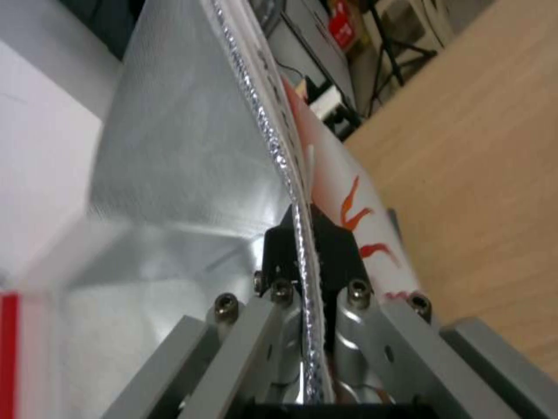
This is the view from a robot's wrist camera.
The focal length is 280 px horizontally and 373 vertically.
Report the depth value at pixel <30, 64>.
around 668 mm

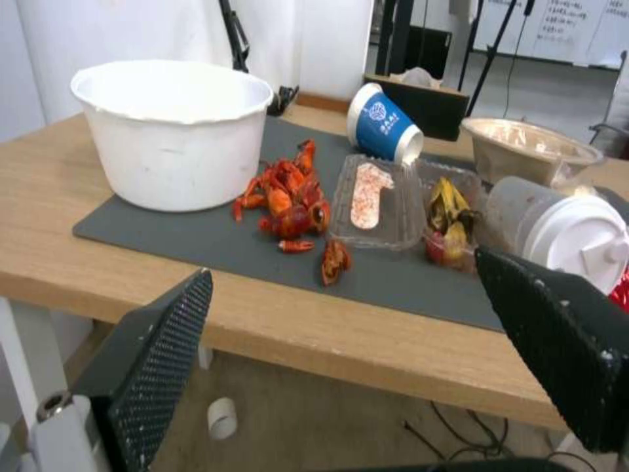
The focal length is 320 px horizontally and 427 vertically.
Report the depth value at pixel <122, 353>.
around 79 mm

